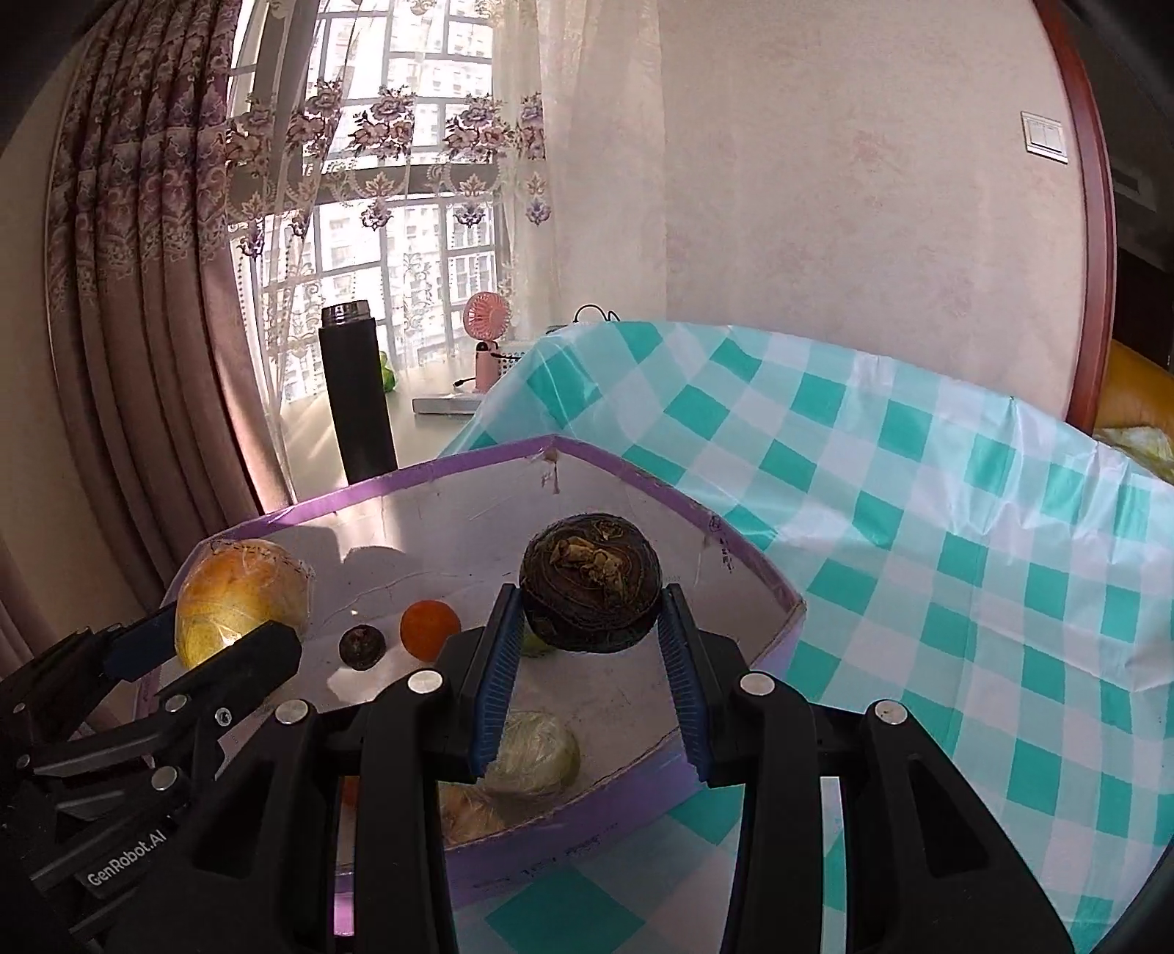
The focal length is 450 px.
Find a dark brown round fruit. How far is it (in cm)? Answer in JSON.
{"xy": [588, 581], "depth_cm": 11.3}
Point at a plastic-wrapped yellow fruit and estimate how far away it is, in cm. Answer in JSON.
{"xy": [242, 584], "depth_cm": 11.0}
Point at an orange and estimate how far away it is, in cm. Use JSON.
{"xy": [430, 621], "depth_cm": 29.4}
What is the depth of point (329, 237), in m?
0.763
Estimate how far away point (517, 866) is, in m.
0.130
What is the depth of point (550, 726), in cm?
22.7
